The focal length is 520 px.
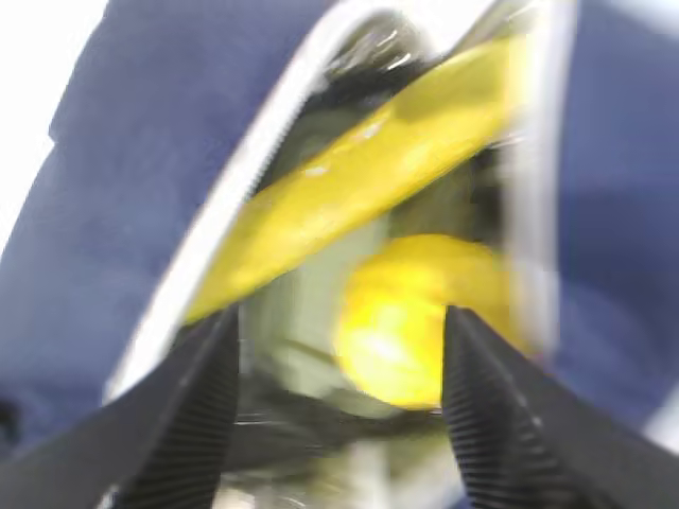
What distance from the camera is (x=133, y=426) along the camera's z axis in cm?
7.4

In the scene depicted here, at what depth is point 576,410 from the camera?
7.9 centimetres

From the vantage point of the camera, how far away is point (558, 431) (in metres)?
0.07

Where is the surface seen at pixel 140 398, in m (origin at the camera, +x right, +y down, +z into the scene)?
(-0.031, 0.025, 0.081)

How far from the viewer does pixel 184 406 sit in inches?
3.26

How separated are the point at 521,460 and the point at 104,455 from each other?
5.7cm

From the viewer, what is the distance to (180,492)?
0.08m

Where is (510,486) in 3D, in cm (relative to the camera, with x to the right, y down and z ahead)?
(2.6, 3.8, 8.0)

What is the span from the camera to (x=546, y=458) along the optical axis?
68 millimetres

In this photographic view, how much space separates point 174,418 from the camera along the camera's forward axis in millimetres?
78

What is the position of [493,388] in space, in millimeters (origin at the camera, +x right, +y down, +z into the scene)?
(25, 26, 88)

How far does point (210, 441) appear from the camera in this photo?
3.90 inches

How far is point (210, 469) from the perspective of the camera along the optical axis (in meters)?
0.10

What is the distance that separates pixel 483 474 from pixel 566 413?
2.3 cm

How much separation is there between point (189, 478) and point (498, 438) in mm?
51

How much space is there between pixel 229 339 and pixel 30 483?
0.05 meters
